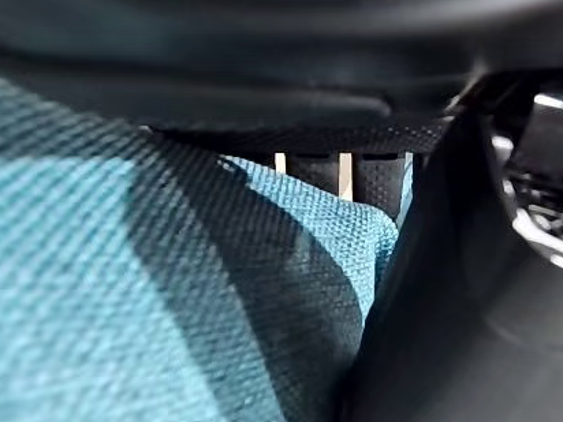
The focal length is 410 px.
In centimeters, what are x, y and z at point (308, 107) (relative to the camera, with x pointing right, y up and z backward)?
(0.4, 1.6, -6.4)

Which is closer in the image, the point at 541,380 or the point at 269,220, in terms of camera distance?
the point at 541,380

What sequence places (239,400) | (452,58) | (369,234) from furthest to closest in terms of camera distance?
(369,234) > (239,400) > (452,58)

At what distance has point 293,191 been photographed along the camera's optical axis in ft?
0.293

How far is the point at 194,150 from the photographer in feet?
0.265

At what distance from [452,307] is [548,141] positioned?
0.104 feet

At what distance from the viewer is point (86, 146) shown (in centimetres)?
7.0

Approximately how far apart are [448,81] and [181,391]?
0.198ft

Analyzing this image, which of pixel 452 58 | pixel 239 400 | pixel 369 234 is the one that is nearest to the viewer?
pixel 452 58

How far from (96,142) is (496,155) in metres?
0.063

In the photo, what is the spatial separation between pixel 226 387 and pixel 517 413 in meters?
0.048

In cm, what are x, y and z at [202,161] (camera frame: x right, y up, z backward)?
(-1.4, 0.9, -8.1)

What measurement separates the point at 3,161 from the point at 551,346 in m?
0.079

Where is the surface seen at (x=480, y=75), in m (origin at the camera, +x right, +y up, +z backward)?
(0.028, 0.020, -0.055)

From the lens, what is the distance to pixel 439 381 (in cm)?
6.8

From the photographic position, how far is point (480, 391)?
0.211 ft

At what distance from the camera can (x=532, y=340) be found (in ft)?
0.183

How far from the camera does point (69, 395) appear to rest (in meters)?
0.055

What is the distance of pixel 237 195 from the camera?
81 mm

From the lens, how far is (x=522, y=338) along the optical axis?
56 mm

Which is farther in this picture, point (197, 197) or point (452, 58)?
point (197, 197)

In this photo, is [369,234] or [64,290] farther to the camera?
[369,234]
